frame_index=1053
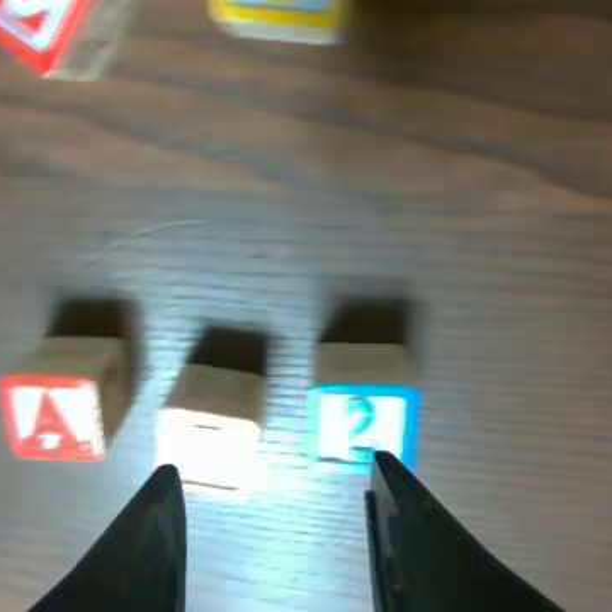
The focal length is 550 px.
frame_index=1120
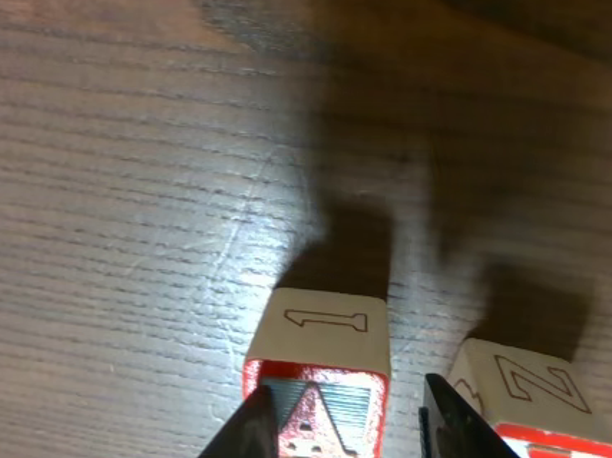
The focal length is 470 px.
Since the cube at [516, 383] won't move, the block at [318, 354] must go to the right in the image to meet it.
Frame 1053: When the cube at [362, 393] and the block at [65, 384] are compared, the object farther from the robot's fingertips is the block.
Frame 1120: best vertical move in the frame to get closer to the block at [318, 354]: up
